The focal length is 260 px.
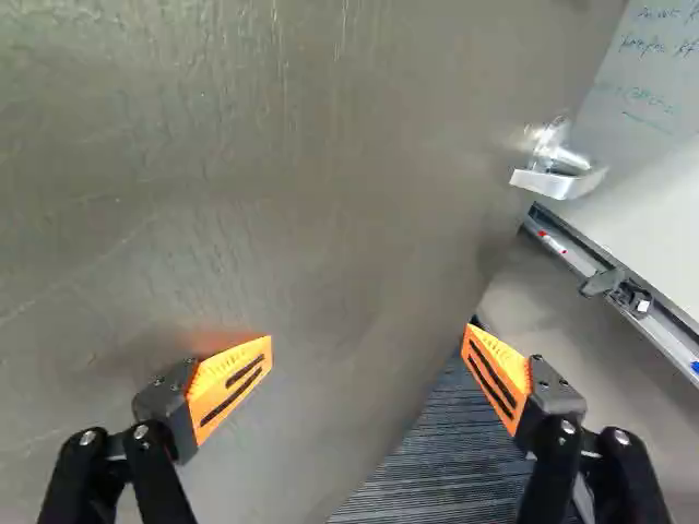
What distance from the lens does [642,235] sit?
24.63 inches

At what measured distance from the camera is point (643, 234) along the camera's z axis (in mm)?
623

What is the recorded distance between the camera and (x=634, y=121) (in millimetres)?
639

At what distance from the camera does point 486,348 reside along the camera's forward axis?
148 mm

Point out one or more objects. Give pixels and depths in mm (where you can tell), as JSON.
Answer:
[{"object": "handle", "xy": [559, 175]}, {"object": "whiteboard", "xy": [655, 186], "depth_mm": 595}, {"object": "marker tray", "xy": [573, 255], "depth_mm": 780}]

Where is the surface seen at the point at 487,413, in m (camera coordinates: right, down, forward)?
(0.528, 0.579, 1.066)

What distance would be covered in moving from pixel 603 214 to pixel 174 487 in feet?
3.331

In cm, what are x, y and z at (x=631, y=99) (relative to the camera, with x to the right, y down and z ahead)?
(70.3, -44.6, 64.2)

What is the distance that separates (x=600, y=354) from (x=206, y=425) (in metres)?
1.149

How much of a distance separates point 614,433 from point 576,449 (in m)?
0.021

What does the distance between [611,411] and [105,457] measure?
1187mm

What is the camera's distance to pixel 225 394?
0.137m

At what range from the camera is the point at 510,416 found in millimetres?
126

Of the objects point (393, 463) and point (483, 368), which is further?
point (393, 463)

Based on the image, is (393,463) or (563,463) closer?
(563,463)

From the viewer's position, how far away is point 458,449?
3.128ft

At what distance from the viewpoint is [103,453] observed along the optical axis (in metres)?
0.091

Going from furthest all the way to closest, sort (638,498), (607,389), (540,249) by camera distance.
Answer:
(540,249) → (607,389) → (638,498)
